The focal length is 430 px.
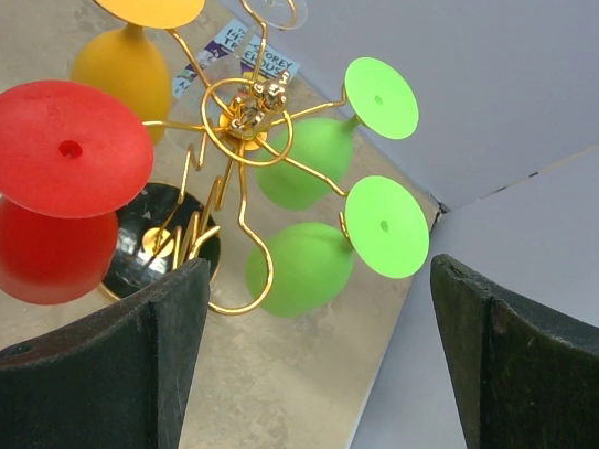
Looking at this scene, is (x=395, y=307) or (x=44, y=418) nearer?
(x=44, y=418)

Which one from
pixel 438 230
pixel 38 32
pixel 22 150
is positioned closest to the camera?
pixel 22 150

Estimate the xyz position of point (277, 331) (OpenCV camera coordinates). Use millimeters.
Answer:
(-28, 140, 571)

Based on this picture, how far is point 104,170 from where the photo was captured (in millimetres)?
216

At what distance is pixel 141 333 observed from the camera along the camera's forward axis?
9.7 centimetres

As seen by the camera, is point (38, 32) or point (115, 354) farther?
point (38, 32)

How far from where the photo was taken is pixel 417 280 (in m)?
0.730

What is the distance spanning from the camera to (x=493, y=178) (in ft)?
2.444

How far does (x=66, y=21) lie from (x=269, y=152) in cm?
43.8

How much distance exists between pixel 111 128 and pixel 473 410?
20.8cm

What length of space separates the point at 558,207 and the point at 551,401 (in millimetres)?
625

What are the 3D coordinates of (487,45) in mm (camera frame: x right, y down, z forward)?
(264, -252, 589)

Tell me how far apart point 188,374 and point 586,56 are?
639mm

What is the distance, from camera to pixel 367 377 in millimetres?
617

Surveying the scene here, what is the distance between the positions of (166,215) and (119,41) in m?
0.248

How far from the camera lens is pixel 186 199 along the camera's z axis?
0.550 metres

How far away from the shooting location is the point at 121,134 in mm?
227

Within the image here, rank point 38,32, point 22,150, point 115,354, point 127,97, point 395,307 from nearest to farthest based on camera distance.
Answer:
1. point 115,354
2. point 22,150
3. point 127,97
4. point 38,32
5. point 395,307

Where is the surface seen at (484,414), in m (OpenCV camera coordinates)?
(0.044, 0.045, 0.101)

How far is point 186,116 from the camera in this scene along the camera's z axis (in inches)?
23.71

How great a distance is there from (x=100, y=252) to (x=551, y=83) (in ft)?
1.996

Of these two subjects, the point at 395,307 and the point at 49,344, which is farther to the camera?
the point at 395,307

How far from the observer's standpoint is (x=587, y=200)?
0.564 metres
